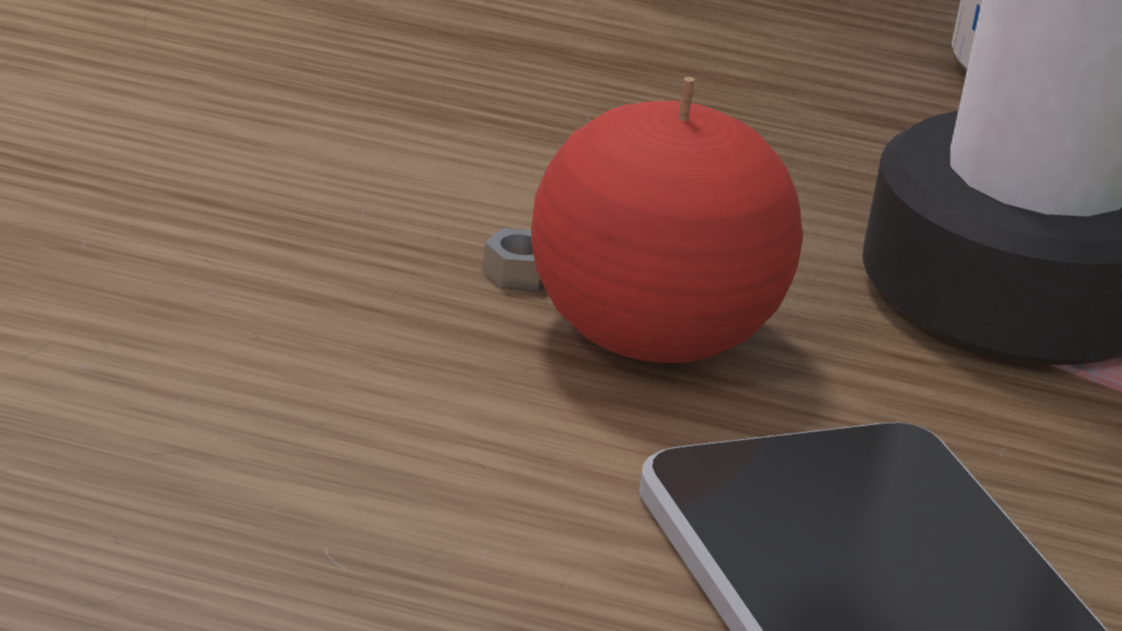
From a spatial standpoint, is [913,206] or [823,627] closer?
[823,627]

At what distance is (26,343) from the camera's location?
0.56 meters

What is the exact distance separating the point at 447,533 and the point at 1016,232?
16.5 centimetres

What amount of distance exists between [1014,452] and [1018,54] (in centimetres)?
9.6

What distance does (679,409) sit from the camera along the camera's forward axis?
571mm

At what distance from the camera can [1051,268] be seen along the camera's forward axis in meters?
0.59

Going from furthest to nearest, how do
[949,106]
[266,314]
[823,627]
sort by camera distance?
[949,106]
[266,314]
[823,627]

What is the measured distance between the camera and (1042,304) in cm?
59.2

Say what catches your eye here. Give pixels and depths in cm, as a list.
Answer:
- nut (511, 260): 60.7 cm

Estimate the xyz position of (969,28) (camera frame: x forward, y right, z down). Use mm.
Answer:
(744, 124, -87)

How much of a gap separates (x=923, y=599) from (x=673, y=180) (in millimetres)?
114

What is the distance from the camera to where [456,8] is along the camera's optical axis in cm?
76.0

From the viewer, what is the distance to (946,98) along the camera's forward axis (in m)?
0.74

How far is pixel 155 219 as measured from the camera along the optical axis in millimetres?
622

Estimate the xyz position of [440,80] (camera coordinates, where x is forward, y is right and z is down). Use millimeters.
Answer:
(713, -35, -69)

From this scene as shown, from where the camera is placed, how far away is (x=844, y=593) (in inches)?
19.71

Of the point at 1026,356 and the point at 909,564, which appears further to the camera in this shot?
the point at 1026,356

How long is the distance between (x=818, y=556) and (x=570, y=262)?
0.315ft
